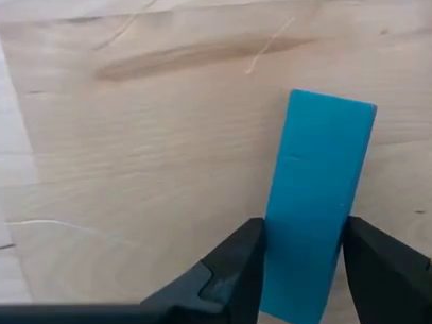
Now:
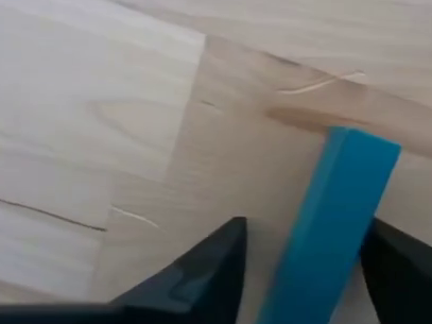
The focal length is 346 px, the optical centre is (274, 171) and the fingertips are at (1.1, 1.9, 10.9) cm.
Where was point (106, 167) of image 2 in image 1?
out of view
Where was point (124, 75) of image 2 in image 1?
out of view
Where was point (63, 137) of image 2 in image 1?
out of view
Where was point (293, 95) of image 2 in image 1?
[110, 48]
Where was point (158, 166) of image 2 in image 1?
[27, 169]
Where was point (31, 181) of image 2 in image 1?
out of view
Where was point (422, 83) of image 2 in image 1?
out of view
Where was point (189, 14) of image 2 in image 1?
out of view
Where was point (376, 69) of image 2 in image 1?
out of view
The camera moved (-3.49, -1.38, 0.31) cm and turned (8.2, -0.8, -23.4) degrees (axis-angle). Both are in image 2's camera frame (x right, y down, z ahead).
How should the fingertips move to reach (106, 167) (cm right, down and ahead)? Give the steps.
Same point in image 1: out of view, so can't triangulate
Estimated depth ~ 10.1 cm
Right of the camera = (x - centre x) * depth / focal length = (106 - 274) * 10.1 / 346 = -4.9 cm
Down from the camera = (y - centre y) * depth / focal length = (167 - 171) * 10.1 / 346 = -0.1 cm
Offset = (right, down, depth) - fingertips = (-4.9, -0.1, 10.1) - (1.1, 1.9, 10.9) = (-6.0, -2.0, -0.8) cm
Between the fingers? no
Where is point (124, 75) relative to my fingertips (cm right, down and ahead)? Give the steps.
Same point in image 1: out of view, so can't triangulate
Estimated depth ~ 9.6 cm
Right of the camera = (x - centre x) * depth / focal length = (124 - 274) * 9.6 / 346 = -4.2 cm
Down from the camera = (y - centre y) * depth / focal length = (75 - 171) * 9.6 / 346 = -2.7 cm
Offset = (right, down, depth) - fingertips = (-4.2, -2.7, 9.6) - (1.1, 1.9, 10.9) = (-5.3, -4.6, -1.3) cm
Between the fingers? no
